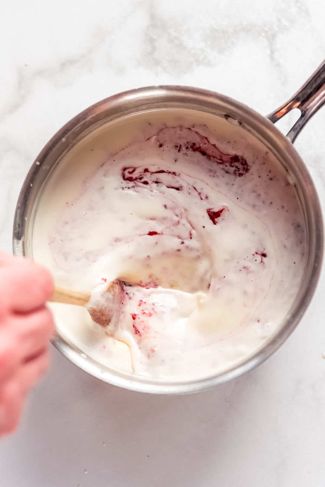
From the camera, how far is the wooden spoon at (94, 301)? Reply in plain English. The camera is 476 millimeters from the wooden spoon at (94, 301).
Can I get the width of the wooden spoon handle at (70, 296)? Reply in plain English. Just about 10 millimeters.
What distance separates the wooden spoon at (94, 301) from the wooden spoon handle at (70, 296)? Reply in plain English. Somewhere around 19 millimeters.
